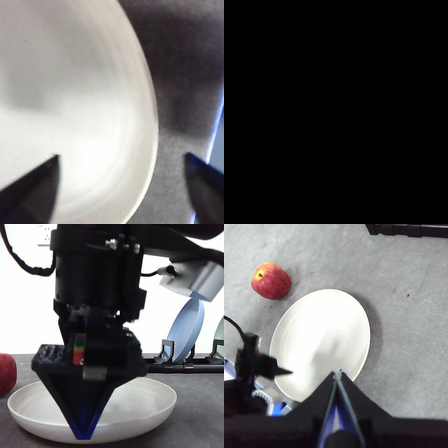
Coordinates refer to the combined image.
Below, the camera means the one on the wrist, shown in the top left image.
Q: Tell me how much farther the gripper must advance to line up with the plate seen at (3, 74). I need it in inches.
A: 1.7 inches in the pointing direction.
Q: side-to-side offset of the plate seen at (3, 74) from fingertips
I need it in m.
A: 0.063 metres to the left or so.
